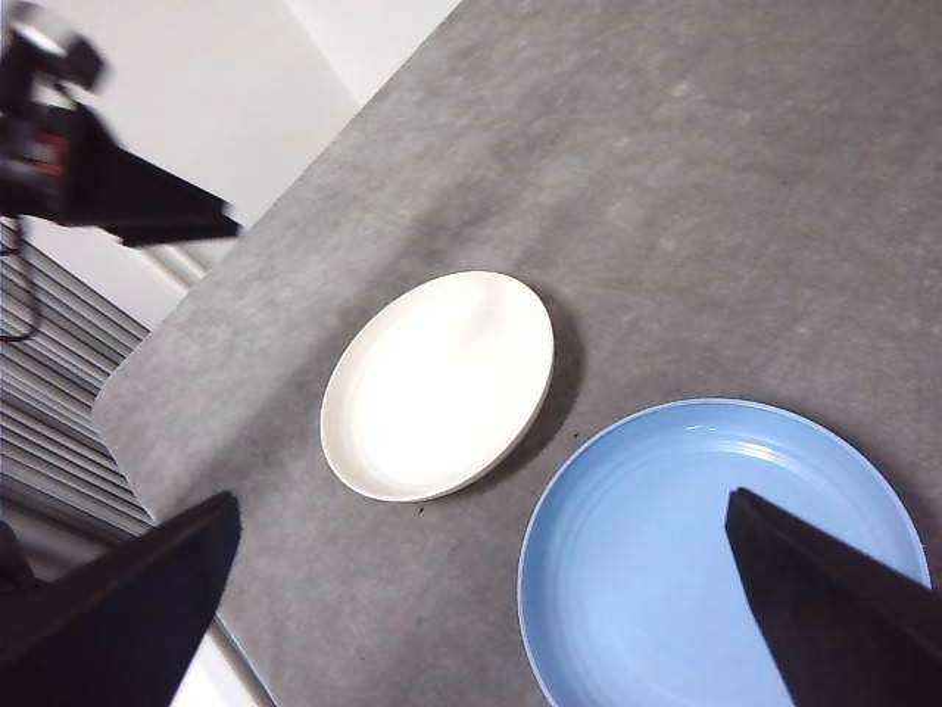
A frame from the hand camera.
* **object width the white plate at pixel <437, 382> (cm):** 19.7
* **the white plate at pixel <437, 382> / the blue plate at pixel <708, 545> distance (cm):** 23.9
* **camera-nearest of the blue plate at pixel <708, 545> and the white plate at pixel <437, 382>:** blue plate
